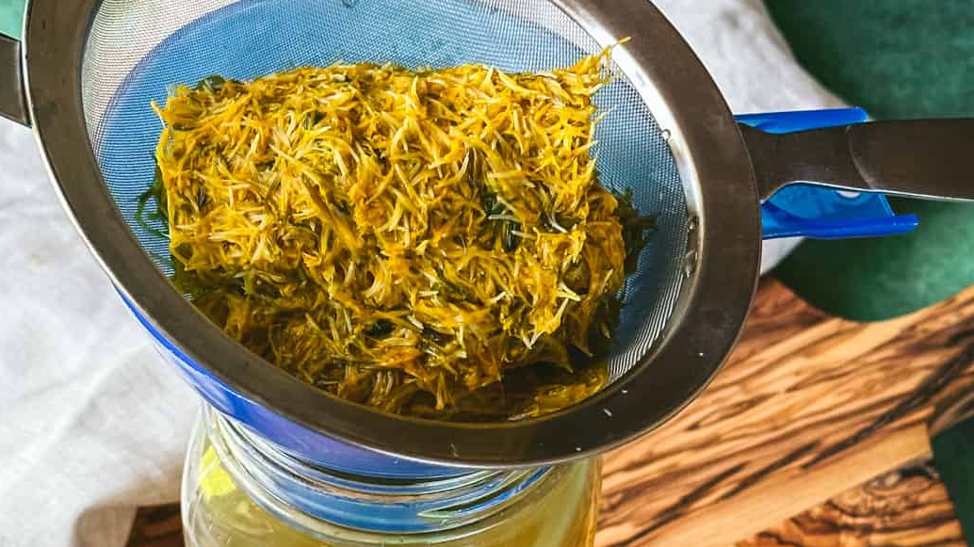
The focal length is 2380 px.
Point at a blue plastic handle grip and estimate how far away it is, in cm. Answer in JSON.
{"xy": [824, 201], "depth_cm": 55.5}
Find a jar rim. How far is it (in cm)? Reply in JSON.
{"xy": [365, 491], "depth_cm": 52.8}
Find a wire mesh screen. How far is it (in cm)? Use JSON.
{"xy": [352, 19], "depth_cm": 58.9}
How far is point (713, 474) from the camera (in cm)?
68.5
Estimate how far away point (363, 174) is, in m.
0.496
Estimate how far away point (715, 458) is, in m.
0.688
